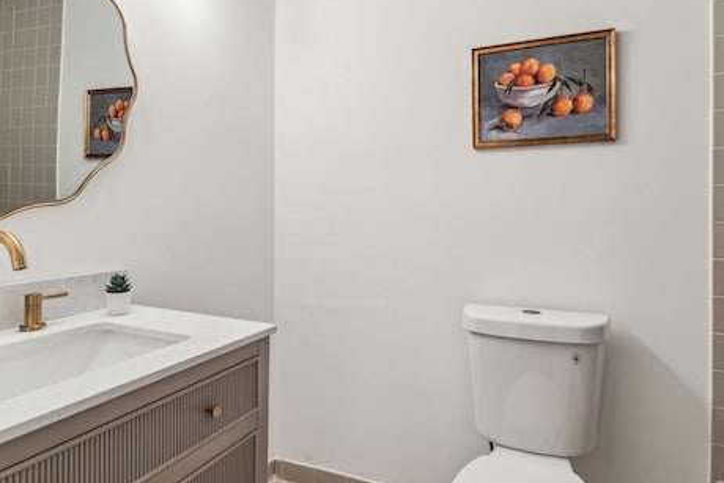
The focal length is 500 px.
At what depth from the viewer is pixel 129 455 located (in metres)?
0.92

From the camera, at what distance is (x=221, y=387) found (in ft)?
3.68

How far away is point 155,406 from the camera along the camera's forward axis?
97 cm

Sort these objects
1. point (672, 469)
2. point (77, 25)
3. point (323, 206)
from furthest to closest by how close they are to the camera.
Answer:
point (323, 206) → point (672, 469) → point (77, 25)

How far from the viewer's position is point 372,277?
6.51 feet

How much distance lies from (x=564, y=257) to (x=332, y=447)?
1193mm

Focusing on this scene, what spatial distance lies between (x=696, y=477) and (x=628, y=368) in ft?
1.17

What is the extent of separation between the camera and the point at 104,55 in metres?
1.40

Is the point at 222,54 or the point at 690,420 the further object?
the point at 222,54

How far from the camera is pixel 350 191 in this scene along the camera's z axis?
78.6 inches

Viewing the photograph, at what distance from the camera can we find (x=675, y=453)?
1569 millimetres

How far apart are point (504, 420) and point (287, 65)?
1.59 meters

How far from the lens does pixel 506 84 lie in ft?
5.53

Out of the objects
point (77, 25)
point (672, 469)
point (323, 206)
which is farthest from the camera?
point (323, 206)

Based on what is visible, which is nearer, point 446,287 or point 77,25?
point 77,25

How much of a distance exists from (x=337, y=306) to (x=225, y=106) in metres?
0.89

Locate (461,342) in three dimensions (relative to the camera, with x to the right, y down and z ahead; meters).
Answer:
(0.36, 0.36, 1.83)

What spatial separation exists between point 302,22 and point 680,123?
1456 millimetres

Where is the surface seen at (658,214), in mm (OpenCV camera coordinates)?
(931, -85, 1537)

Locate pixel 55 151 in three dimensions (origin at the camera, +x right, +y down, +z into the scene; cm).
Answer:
(-80, -24, 132)

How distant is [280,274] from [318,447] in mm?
724

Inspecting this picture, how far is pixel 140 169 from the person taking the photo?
155 cm
